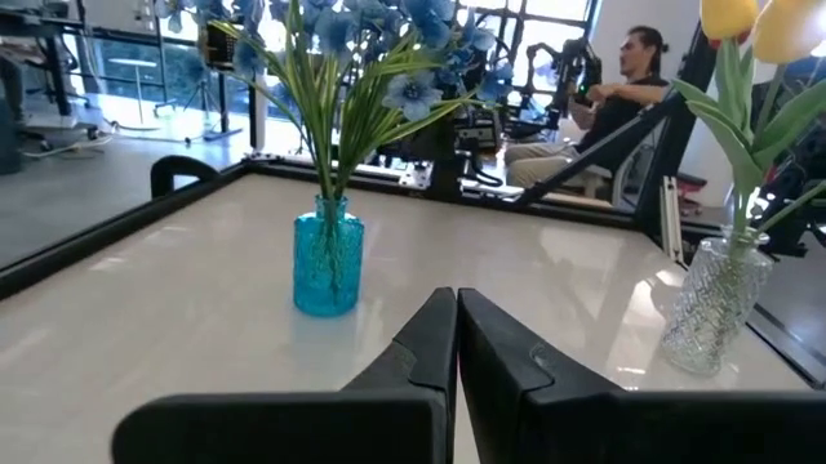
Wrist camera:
- Set the gripper width for the blue vase at (x=328, y=227): how wide is it?
A) 94 mm B) 62 mm C) 143 mm D) 41 mm
- B)
- Give me the range from the camera to the blue vase at (x=328, y=227).
A) 375 mm B) 191 mm
- A)
- Q: distance between the blue vase at (x=328, y=227) and the leaf at (x=744, y=166)?
A) 166 mm B) 335 mm C) 236 mm
- B)
- how long is the blue vase at (x=328, y=227) actually, not in the image
A) 52 mm B) 110 mm C) 232 mm D) 25 mm
- B)
- Compute the depth of the stem at (x=764, y=121) in camera coordinates.
A) 303 mm B) 500 mm
- A)
